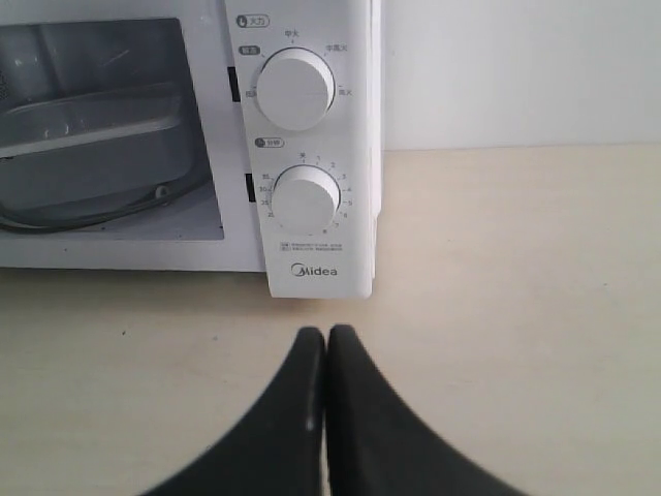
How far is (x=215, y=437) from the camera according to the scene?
31.0 centimetres

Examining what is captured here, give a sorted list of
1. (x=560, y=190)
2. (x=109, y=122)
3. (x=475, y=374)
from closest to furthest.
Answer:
(x=475, y=374) → (x=109, y=122) → (x=560, y=190)

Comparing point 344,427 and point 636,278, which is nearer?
point 344,427

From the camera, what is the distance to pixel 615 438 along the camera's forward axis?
0.955 ft

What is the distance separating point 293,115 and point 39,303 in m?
0.293

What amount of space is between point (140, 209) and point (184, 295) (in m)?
0.094

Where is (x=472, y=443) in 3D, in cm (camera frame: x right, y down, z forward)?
(8.3, 12.4, 29.5)

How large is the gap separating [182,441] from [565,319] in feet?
0.911

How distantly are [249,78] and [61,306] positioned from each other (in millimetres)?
266

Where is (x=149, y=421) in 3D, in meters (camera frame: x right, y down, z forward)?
(-0.113, 0.123, 0.324)

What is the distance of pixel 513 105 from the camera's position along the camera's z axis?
2.010 ft

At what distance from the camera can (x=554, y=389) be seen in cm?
32.4

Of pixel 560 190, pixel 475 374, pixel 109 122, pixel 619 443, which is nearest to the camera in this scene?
pixel 619 443

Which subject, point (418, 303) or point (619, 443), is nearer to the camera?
point (619, 443)

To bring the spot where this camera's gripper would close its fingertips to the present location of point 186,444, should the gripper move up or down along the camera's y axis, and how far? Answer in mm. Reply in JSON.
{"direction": "down", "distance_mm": 99}

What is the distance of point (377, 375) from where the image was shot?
3.56 inches

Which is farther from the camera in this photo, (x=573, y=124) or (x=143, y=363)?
(x=573, y=124)

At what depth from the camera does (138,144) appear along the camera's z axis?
45.7 centimetres

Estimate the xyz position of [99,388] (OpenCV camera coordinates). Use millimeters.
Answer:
(-157, 110, 351)

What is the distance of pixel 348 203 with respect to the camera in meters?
0.347

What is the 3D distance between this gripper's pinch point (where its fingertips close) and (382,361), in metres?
0.244

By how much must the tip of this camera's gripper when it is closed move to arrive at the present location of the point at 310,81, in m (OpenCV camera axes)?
(-0.010, -0.115, 0.170)

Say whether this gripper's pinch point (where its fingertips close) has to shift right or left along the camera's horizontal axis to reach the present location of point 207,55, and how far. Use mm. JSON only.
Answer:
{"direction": "left", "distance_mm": 74}

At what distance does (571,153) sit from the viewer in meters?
0.620

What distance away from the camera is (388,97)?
62.5 centimetres

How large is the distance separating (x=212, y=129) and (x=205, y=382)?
172mm

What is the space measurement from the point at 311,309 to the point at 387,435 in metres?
0.335
